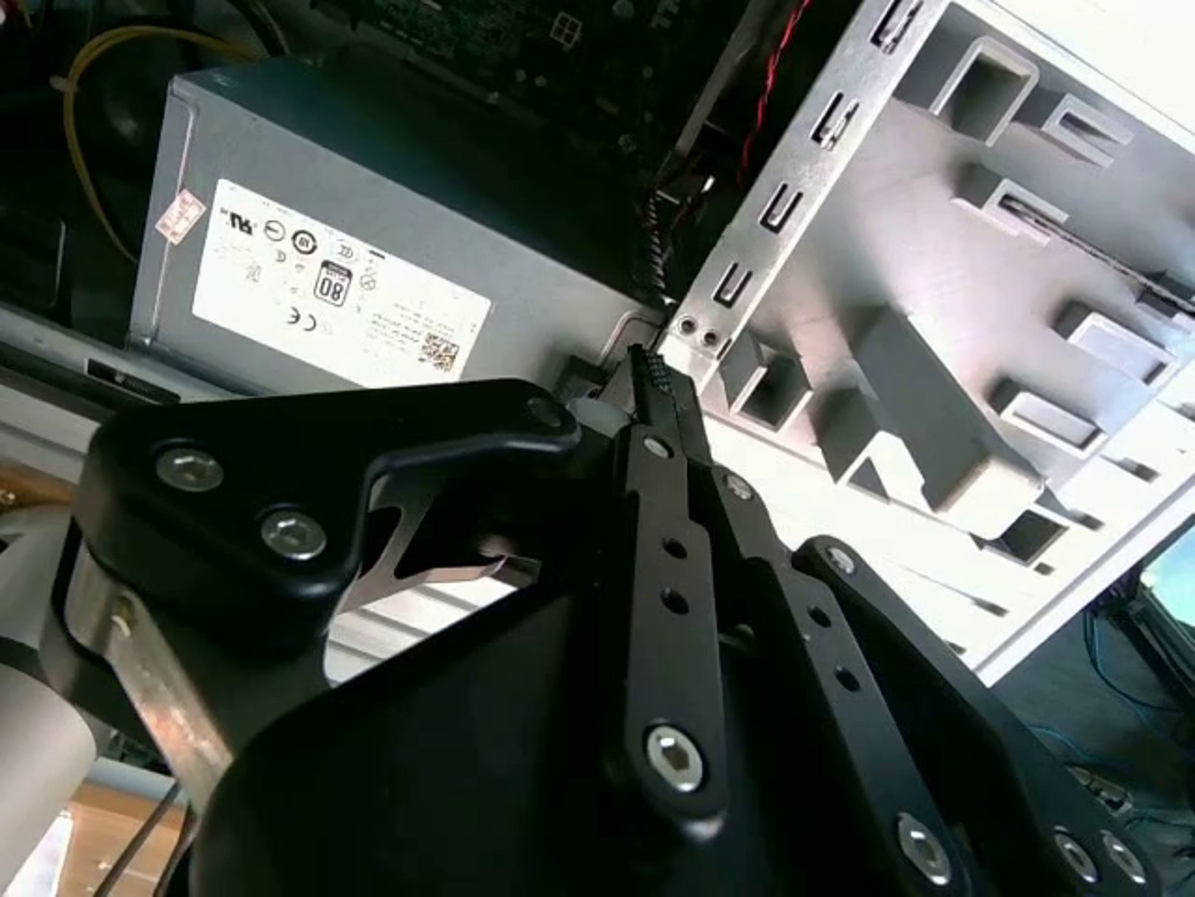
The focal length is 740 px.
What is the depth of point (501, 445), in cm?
10.7
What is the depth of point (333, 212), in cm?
19.6
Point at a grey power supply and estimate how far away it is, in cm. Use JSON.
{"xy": [359, 225], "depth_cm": 19.7}
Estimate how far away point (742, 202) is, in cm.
17.8
